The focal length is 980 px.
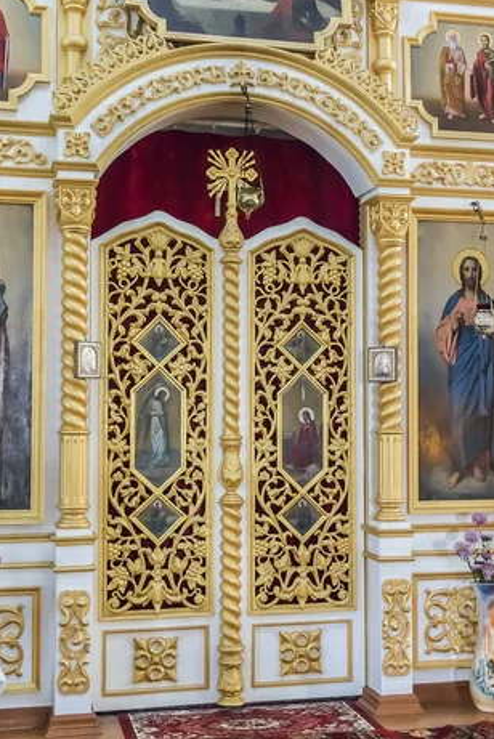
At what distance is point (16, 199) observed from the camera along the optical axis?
16.5 ft

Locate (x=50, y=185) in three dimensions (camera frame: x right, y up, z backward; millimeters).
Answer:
(-1023, 961, -5079)

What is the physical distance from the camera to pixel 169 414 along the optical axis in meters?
5.34

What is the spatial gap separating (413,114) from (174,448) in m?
2.23

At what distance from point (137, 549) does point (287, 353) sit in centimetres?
135

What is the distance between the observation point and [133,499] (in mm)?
5233

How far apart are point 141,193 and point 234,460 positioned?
5.06ft

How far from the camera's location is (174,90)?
197 inches

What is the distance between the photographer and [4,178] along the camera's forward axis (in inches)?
198

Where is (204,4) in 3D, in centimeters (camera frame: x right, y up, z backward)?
(-22, 193, -514)

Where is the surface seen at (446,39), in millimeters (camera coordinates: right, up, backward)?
(1144, 1893, -5592)

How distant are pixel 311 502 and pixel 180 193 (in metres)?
1.86

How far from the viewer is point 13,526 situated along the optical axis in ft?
16.4

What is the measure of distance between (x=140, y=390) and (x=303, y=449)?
38.4 inches

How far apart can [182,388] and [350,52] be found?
2.10 metres

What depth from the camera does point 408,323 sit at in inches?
215

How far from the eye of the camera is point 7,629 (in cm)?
496

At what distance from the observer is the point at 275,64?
5131mm
